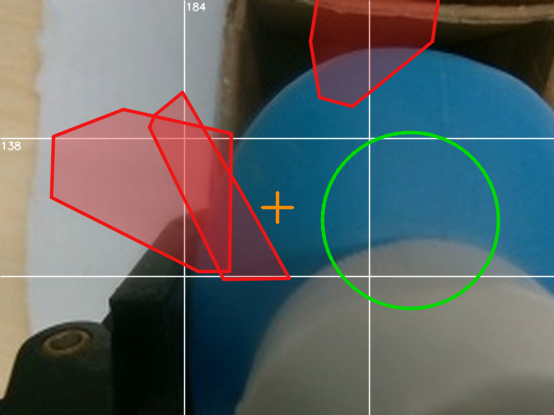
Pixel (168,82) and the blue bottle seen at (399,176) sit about 25.7 centimeters from each other.
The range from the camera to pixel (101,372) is 7.6 centimeters.
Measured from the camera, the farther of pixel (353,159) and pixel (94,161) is pixel (94,161).
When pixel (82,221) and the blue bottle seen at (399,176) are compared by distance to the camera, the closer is the blue bottle seen at (399,176).
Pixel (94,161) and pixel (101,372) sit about 27.2 centimeters from each other.
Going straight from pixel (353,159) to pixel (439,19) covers 8.1 centimeters.
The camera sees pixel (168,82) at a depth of 31.4 centimeters.
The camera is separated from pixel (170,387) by 9.1 centimeters.
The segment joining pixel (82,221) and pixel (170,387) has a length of 26.9 centimeters.
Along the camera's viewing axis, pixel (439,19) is 14.4 centimeters out.
